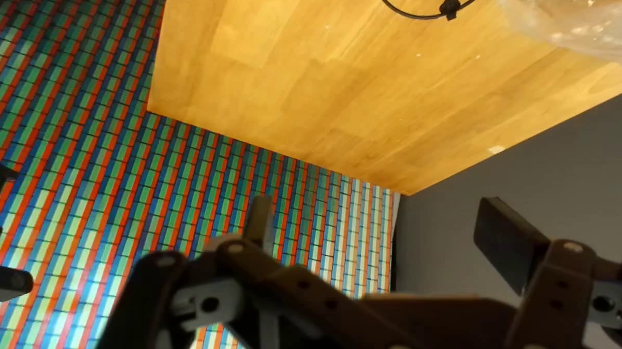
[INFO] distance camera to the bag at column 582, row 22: 17.5 inches
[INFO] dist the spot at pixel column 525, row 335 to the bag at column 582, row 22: 20.0 inches
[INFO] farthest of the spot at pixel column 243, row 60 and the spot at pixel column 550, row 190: The spot at pixel column 550, row 190
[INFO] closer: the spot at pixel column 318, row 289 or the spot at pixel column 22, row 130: The spot at pixel column 318, row 289
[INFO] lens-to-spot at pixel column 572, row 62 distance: 19.9 inches
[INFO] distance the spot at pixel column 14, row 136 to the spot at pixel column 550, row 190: 49.2 inches
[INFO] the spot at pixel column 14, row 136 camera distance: 33.6 inches
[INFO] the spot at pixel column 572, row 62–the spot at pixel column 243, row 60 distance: 17.9 inches
